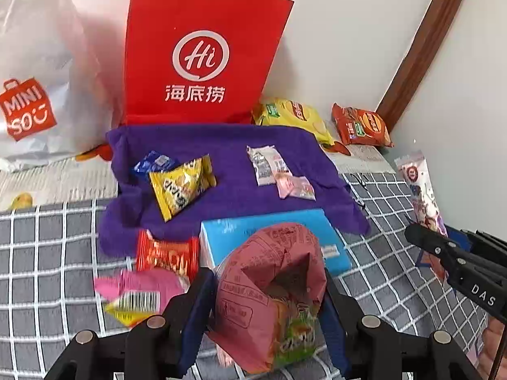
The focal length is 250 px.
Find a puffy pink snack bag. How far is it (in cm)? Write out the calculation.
Position in the image: (272, 280)
Edges: (217, 288), (319, 306)
Size in pixels = √((319 − 217)² + (306 − 288)²) = 104 px
Physical size ≈ 4.2 cm
Depth = focal length × physical size ÷ size in pixels = 250 × 4.2 ÷ 104 = 10.1 cm
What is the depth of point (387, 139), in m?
0.635
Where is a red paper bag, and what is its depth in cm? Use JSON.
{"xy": [202, 43], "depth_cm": 29.4}
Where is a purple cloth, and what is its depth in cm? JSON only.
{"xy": [236, 196], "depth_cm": 35.8}
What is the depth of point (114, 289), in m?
0.190
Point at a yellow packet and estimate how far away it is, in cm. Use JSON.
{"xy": [177, 186], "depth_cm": 29.4}
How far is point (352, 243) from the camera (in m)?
0.369
